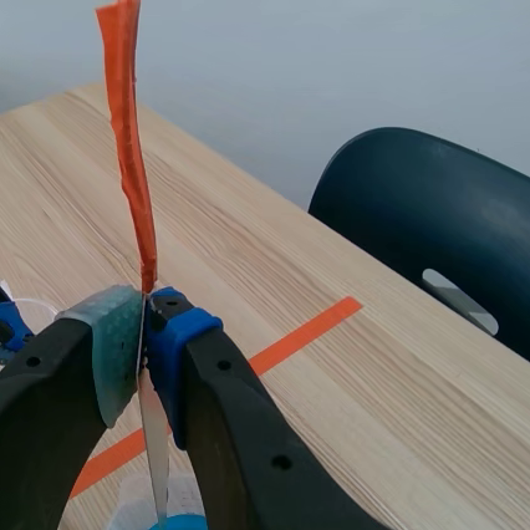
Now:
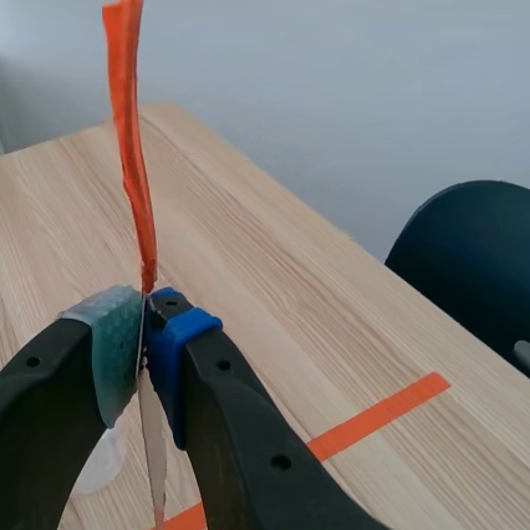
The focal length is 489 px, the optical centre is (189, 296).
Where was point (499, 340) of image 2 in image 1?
[409, 270]
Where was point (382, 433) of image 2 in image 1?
[305, 351]
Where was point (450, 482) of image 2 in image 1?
[365, 384]
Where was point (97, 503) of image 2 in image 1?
hidden
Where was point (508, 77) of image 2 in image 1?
[410, 41]
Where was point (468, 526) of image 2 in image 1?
[380, 418]
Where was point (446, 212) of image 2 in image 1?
[355, 159]
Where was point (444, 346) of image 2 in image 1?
[358, 274]
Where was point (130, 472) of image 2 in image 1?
hidden
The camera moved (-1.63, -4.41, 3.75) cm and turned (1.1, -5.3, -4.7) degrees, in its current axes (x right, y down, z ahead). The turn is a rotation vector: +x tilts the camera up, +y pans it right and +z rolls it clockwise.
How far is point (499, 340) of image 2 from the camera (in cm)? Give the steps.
Same point in image 1: (409, 270)
Lens distortion: small
Without the rotation = (409, 270) rotated by (-1.1, 5.3, 4.7) degrees = (467, 299)
Shift in y = 299 - 340 = -41 px
Pixels from centre = 299 - 296 = 3 px
Depth = (focal length × move down - pixels from centre × move ahead) / shift = (489 × (-4.41) - 3 × 3.75) / (-41) = (-2156.49 - 11.25) / (-41) = -2167.74 / (-41) = 52.9 cm
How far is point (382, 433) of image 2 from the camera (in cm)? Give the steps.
Same point in image 1: (305, 351)
Lens distortion: small
Without the rotation = (305, 351) rotated by (-1.1, 5.3, 4.7) degrees = (349, 374)
Shift in y = 374 - 433 = -59 px
Pixels from centre = 374 - 296 = 78 px
Depth = (focal length × move down - pixels from centre × move ahead) / shift = (489 × (-4.41) - 78 × 3.75) / (-59) = (-2156.49 - 292.5) / (-59) = -2448.99 / (-59) = 41.5 cm
